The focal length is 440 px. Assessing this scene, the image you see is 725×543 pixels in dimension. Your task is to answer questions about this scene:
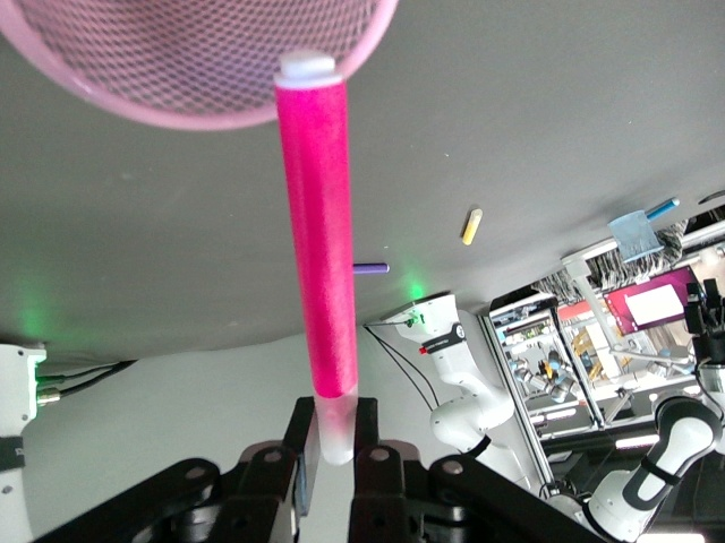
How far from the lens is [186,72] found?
0.135 metres

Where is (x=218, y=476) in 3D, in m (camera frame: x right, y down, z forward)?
(-0.038, 0.051, 0.111)

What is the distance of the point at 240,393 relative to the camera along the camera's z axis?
3.171ft

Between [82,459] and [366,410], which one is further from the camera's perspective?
[82,459]

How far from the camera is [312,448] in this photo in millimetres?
141

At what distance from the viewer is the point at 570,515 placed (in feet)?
3.376

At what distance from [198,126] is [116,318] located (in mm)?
522

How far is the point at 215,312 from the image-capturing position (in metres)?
0.684

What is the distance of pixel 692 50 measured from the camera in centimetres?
38.0

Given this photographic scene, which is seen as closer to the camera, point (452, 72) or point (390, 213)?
point (452, 72)

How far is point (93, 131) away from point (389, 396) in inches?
47.51

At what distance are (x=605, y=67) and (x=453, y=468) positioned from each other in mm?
379

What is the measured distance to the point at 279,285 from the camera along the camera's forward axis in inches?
25.98

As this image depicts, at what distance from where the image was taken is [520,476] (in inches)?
47.67

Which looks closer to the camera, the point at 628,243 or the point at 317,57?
the point at 317,57

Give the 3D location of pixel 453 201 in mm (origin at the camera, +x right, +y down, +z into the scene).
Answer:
(110, -94, 552)

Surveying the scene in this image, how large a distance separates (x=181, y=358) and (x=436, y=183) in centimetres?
67.7

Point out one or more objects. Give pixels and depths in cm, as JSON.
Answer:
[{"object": "cup", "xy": [171, 68], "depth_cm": 13.3}, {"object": "marker", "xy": [320, 226], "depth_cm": 9.4}]
